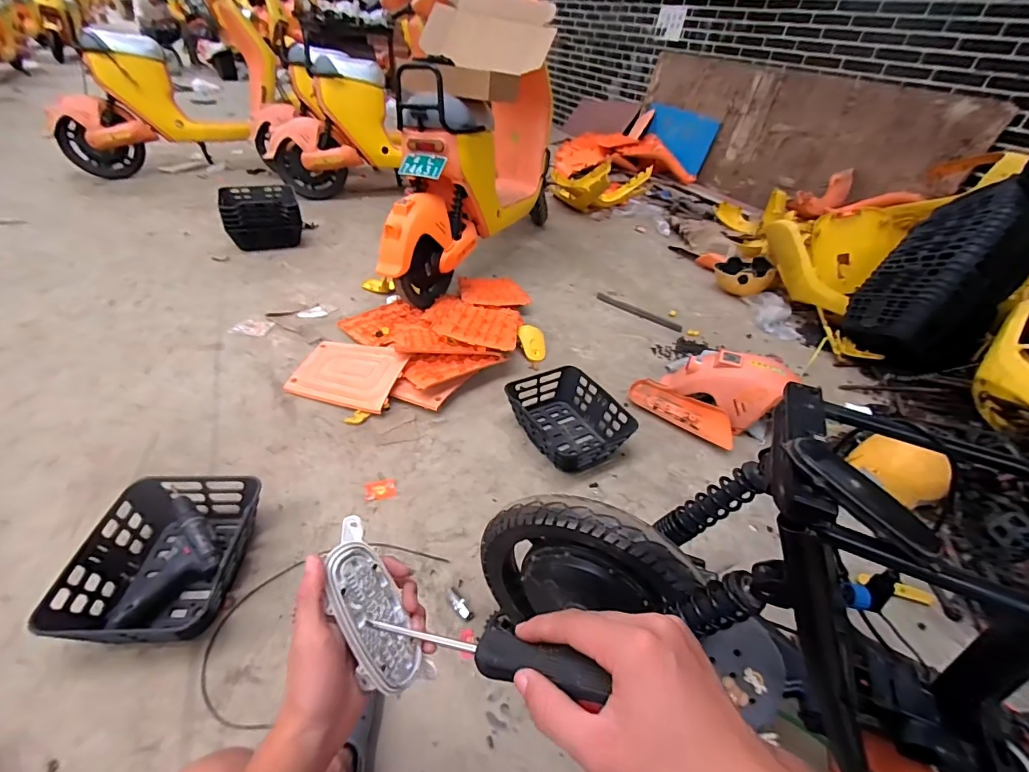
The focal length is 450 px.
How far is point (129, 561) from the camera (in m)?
0.81
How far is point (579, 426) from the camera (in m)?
1.23
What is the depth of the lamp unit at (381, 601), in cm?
37.2
